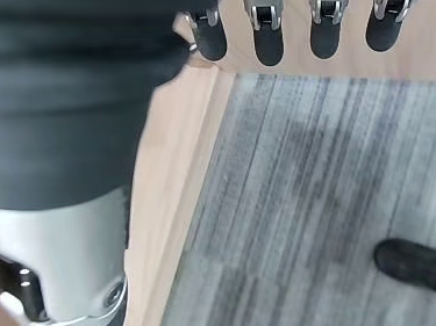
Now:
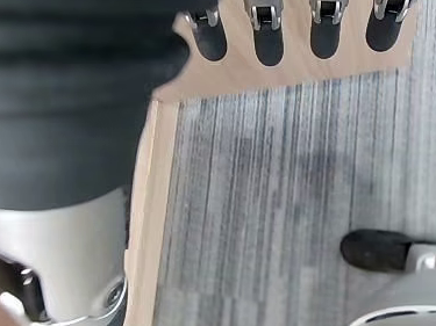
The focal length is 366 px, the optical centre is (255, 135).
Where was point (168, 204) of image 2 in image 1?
[206, 172]
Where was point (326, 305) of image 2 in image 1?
[347, 304]
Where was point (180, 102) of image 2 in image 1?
[237, 73]
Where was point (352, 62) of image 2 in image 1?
[433, 66]
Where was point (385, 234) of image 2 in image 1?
[425, 251]
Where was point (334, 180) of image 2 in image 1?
[381, 184]
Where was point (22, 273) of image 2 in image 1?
on the gripper
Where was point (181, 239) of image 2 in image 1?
[214, 209]
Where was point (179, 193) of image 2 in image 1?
[220, 163]
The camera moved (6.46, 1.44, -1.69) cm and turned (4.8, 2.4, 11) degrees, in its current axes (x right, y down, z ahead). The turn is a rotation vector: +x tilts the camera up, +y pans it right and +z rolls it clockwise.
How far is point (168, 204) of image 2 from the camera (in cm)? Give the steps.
Same point in image 1: (206, 172)
Lens distortion: small
With the camera's turn undone = (206, 172) rotated by (-4.8, -2.4, -11) degrees = (201, 214)
Disparity in x = 201 − 168 = 33 px
Pixels from centre = 201 − 255 = -54 px
Depth = (focal length × move right − pixels from centre × move ahead) / disparity = (366 × 6.46 − (-54) × (-1.69)) / 33 = (2364.36 − 91.26) / 33 = 2273.1 / 33 = 68.9 cm
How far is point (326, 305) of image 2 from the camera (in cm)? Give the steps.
Same point in image 1: (347, 304)
Lens distortion: small
With the camera's turn undone = (347, 304) rotated by (-4.8, -2.4, -11) degrees = (369, 320)
Disparity in x = 369 − 326 = 43 px
Pixels from centre = 369 − 255 = 114 px
Depth = (focal length × move right − pixels from centre × move ahead) / disparity = (366 × 6.46 − 114 × (-1.69)) / 43 = (2364.36 − (-192.66)) / 43 = 2557.02 / 43 = 59.5 cm
